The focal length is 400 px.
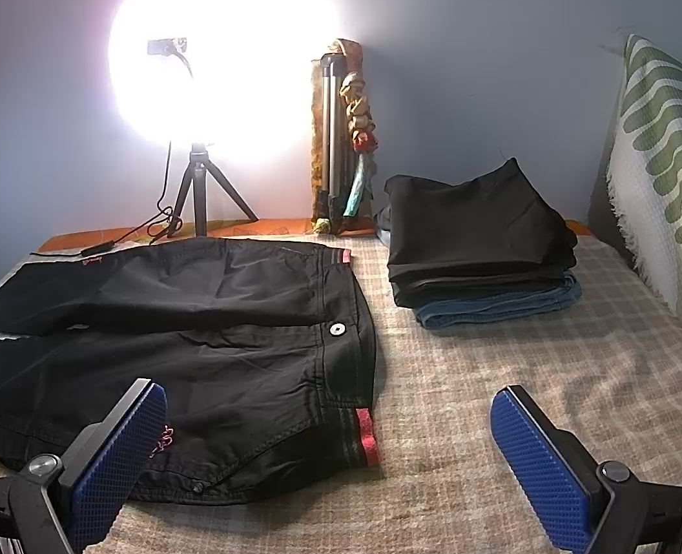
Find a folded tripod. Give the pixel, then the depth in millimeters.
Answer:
[332,132], 594 millimeters

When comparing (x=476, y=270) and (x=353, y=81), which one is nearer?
(x=476, y=270)

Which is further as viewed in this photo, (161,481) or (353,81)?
(353,81)

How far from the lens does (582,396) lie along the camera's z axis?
361 mm

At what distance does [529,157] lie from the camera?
2.232 feet

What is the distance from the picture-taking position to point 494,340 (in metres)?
0.45

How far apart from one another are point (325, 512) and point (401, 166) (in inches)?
22.78

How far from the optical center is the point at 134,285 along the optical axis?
0.52 metres

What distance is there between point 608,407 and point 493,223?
0.29m

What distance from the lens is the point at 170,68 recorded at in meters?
0.51

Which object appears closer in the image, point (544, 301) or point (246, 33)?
point (544, 301)

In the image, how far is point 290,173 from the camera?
696mm

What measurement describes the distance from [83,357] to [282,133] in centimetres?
47.6

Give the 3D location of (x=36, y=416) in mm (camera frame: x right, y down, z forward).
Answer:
(-329, 156, 321)

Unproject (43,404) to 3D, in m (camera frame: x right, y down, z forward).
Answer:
(-0.328, 0.145, 0.336)

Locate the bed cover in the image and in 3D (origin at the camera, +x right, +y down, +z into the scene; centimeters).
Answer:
(548,369), at (23.5, 10.6, 40.0)

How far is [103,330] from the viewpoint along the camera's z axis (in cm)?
44.7

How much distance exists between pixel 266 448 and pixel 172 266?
1.246 ft

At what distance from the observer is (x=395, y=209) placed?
54.4 cm
